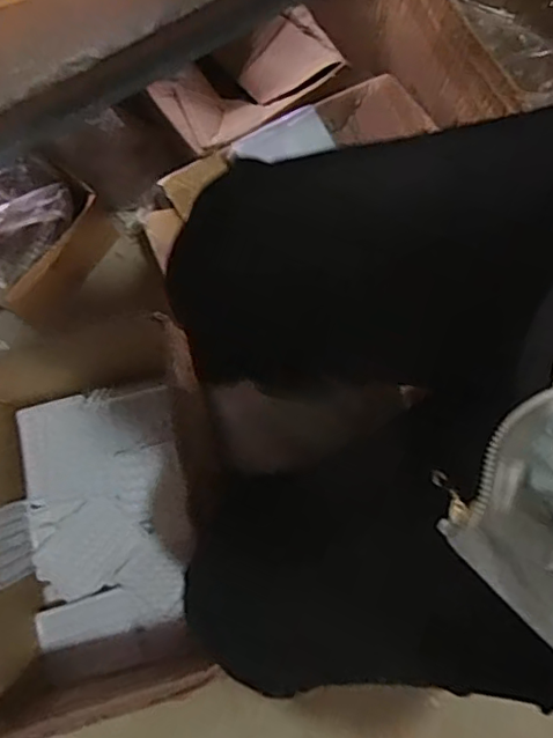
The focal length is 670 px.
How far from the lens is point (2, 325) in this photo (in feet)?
3.500

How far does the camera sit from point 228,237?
45.0 cm

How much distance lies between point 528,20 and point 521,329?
2.506 ft

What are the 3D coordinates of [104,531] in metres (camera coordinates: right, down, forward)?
(-0.235, 0.214, 0.954)

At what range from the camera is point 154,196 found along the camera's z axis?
1100 mm

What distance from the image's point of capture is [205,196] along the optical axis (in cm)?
44.3

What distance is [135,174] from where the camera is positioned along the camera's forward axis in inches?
42.45

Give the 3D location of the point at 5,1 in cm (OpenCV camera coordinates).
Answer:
(-15.2, -20.7, 35.1)

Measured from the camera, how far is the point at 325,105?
94.5 centimetres

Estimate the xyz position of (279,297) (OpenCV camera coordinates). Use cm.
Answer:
(0.2, -5.3, 46.0)

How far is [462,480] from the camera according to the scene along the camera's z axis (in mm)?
450

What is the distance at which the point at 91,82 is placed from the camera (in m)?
0.356

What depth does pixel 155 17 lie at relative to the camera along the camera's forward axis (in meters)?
0.347

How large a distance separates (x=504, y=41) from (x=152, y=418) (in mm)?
709
